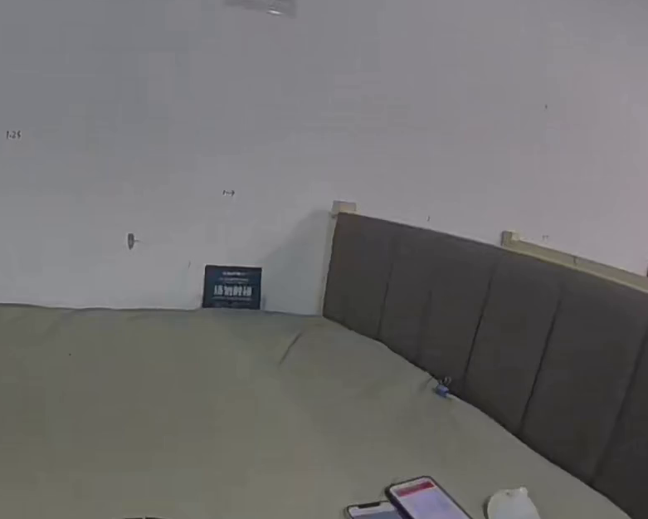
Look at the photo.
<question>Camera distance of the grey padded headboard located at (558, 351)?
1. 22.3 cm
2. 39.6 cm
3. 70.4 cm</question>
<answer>3</answer>
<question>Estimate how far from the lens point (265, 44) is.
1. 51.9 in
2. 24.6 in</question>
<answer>1</answer>
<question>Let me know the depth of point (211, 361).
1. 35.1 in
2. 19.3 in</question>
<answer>1</answer>
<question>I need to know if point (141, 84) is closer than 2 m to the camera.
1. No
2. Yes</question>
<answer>2</answer>
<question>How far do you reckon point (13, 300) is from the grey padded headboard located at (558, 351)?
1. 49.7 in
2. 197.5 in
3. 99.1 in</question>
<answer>1</answer>
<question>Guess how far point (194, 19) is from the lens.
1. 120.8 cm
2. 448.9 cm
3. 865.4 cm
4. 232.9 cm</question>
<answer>1</answer>
